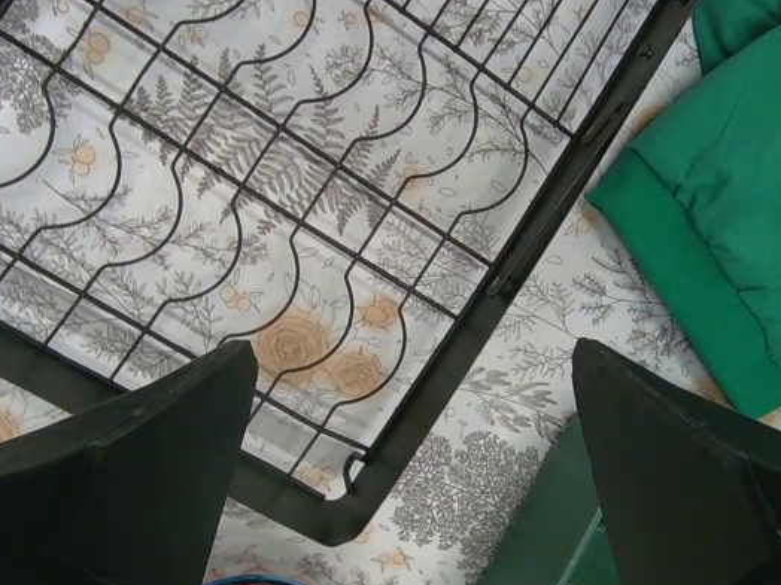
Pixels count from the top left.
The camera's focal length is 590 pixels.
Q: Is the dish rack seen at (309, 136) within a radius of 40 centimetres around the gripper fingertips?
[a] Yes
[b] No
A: a
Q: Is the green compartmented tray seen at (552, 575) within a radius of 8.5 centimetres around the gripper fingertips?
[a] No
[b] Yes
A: a
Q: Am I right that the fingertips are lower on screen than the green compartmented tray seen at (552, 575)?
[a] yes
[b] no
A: b
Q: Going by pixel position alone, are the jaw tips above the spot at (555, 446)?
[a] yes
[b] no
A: a
